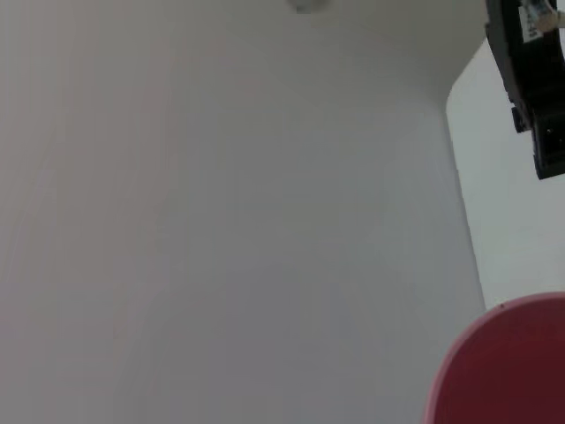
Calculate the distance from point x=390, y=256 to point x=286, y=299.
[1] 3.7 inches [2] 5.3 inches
[2]

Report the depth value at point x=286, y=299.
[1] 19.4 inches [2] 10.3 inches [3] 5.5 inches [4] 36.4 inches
[1]

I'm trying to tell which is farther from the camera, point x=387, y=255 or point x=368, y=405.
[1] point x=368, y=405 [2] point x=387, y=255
[2]

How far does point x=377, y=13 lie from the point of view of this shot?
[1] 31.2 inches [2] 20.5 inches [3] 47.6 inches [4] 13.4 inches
[1]

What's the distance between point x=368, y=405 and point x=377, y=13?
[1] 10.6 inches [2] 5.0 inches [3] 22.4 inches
[3]

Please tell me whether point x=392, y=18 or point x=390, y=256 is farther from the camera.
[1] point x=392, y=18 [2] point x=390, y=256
[1]

